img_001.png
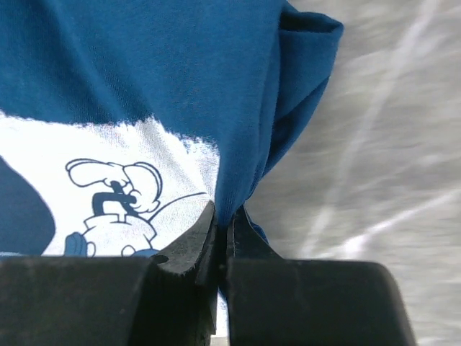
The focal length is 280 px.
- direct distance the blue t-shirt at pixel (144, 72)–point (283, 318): 0.14 metres
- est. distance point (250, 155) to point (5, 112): 0.13 metres
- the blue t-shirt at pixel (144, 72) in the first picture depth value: 0.14 metres
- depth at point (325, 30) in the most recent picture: 0.13 metres
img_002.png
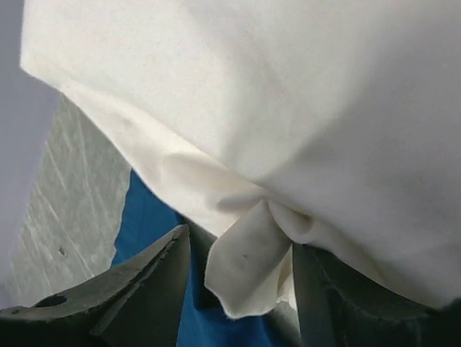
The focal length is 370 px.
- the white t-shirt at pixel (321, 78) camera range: 0.11 metres
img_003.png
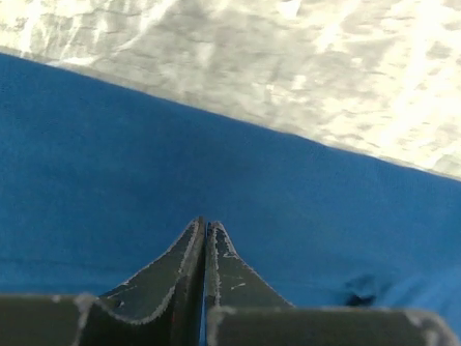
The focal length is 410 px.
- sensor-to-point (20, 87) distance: 0.15 metres
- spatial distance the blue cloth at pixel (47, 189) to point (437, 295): 0.29 metres
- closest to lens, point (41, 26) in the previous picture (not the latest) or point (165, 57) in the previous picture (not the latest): point (165, 57) in the previous picture (not the latest)
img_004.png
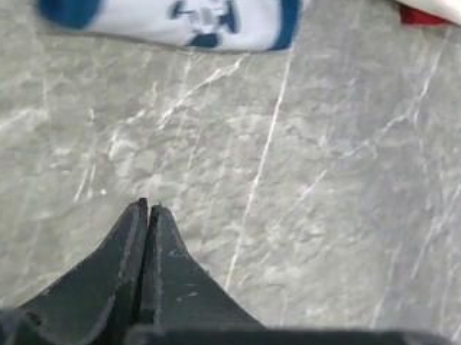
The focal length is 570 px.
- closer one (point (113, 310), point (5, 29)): point (113, 310)
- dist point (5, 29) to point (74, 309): 0.32 metres
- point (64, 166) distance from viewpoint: 0.38 metres
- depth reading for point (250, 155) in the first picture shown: 0.13 metres
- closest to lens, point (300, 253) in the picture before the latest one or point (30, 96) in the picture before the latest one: point (30, 96) in the picture before the latest one
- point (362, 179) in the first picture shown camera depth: 0.16 metres
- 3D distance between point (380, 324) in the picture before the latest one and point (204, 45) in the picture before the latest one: 0.17 metres
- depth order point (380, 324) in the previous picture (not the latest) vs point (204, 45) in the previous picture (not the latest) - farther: point (204, 45) in the previous picture (not the latest)
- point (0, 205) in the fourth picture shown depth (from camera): 0.35 metres
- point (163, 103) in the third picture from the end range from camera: 0.15 metres
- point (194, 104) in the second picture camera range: 0.14 metres
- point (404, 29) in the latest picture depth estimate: 0.65 metres
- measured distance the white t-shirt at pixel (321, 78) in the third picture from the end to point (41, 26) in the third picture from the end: 0.14 metres
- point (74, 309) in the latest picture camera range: 0.08 metres
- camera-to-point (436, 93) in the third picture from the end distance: 0.10 metres
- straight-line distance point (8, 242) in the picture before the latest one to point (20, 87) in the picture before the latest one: 0.07 metres
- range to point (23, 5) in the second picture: 0.25 metres
